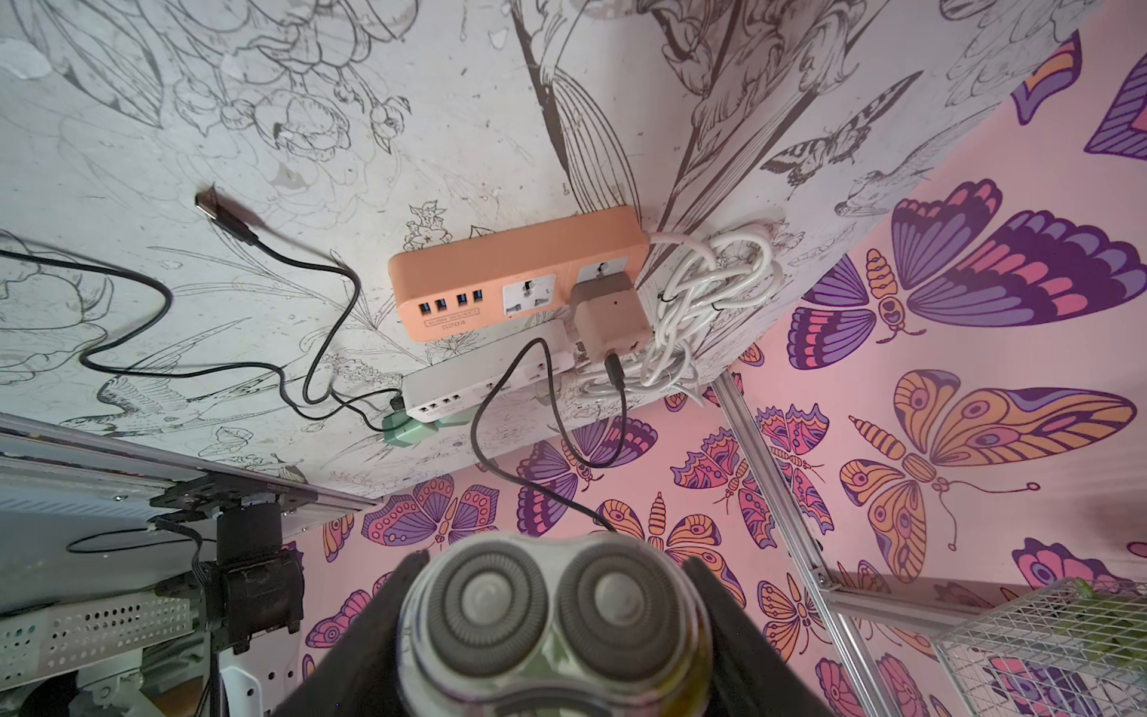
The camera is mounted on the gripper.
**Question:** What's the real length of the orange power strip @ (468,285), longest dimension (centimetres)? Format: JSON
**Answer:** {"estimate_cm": 15.4}

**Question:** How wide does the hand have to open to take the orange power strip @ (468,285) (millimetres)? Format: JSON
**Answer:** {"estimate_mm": 53}

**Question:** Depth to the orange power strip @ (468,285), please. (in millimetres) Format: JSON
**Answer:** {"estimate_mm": 230}

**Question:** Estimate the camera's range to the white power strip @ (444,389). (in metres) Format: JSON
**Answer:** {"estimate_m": 0.358}

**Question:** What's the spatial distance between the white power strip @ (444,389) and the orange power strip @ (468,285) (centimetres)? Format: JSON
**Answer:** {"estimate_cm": 15.2}

